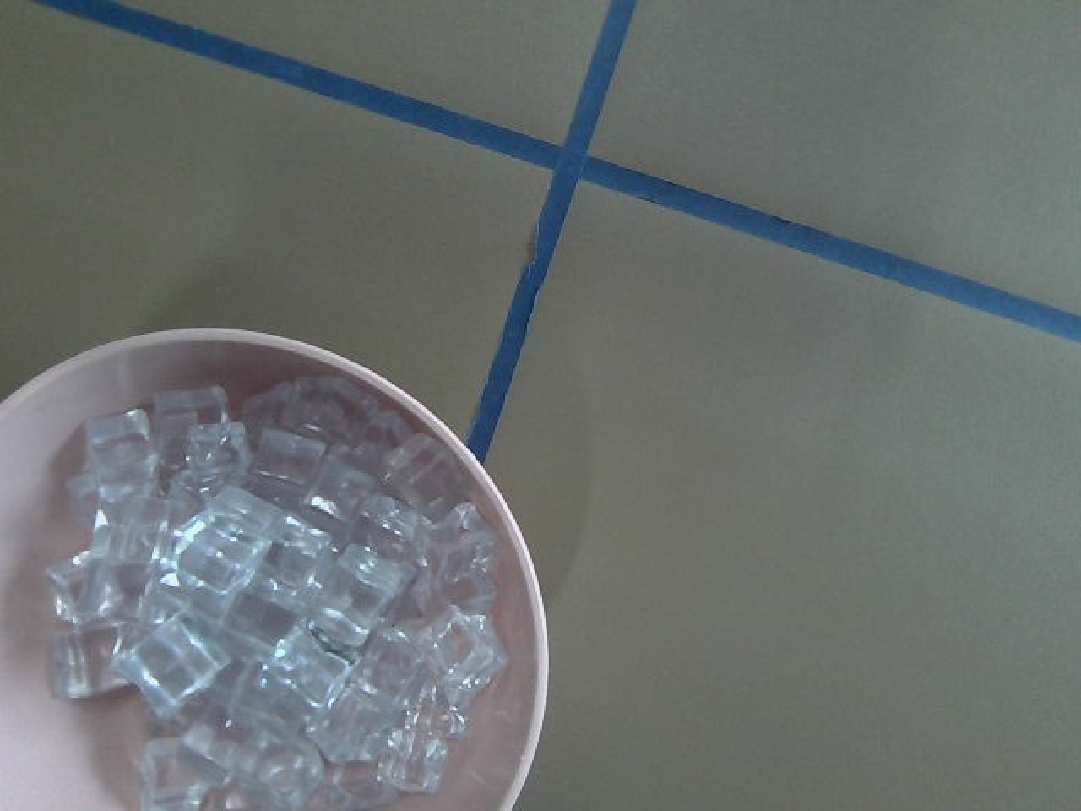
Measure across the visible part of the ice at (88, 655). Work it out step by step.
True size ≈ 2.6 cm
Edges: (88, 626), (90, 697)
Size in pixels = √((90 − 88)² + (697 − 626)²) = 71 px
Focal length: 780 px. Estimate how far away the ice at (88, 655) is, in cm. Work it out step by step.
Distance from the camera = focal length × true size / size in pixels = 780 × 2.6 / 71 = 28.6 cm
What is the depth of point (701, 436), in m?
0.33
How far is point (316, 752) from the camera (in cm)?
28.7
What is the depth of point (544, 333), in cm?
32.6
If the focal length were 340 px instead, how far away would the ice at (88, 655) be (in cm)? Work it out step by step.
Distance from the camera = focal length × true size / size in pixels = 340 × 2.6 / 71 = 12.5 cm
